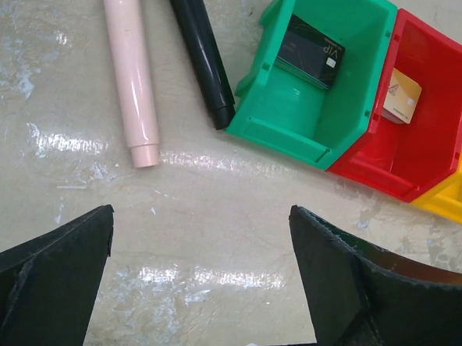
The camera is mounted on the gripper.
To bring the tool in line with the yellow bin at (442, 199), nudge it right.
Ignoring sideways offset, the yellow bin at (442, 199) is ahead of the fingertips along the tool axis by 11.9 cm.
